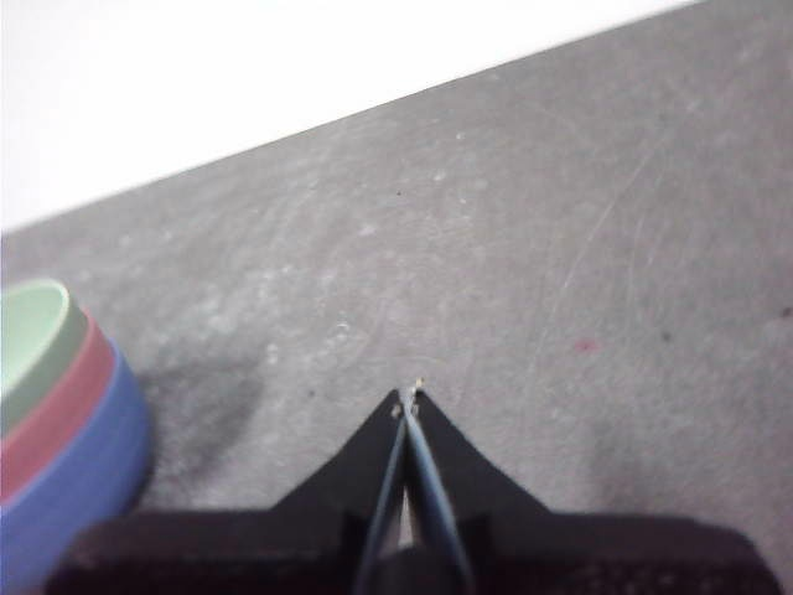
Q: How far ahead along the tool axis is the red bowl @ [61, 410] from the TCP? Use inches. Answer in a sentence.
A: Projected onto the approach axis, the distance from the fingertips to the red bowl @ [61, 410] comes to 3.7 in.
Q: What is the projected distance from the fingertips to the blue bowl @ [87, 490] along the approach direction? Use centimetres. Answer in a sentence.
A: For the fingertips to be even with the blue bowl @ [87, 490], the arm must advance 9.0 cm.
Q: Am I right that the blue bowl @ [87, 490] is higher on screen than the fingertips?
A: No.
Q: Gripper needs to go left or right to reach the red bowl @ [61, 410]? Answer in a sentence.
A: To grasp the red bowl @ [61, 410], the jaws have to slide left.
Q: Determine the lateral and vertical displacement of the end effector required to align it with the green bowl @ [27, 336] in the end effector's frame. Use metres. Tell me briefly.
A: Shift 0.207 m left and 0.060 m down.
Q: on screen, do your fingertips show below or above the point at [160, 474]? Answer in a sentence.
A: The fingertips appear above the point at [160, 474] in the image.
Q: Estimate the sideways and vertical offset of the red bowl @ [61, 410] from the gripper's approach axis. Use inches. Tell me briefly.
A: It's 5.9 in left and 2.4 in down.
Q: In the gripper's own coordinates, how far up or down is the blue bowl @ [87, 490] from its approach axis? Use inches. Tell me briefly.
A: The gripper should go 4.0 in down.
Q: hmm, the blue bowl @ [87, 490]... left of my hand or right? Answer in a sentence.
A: To line up with the blue bowl @ [87, 490], the gripper must shift left.
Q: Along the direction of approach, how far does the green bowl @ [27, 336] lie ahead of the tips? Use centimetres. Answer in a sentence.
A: Along where the gripper points, the separation between its tips and the green bowl @ [27, 336] is 16.4 cm.
